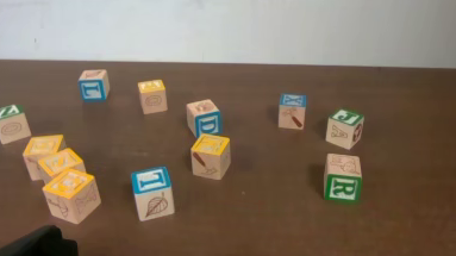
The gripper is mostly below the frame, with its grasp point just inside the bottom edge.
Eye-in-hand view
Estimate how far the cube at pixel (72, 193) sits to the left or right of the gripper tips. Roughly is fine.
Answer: left by 0.15 m
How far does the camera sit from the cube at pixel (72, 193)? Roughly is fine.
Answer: 0.31 m
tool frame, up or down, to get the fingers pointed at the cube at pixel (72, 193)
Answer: down
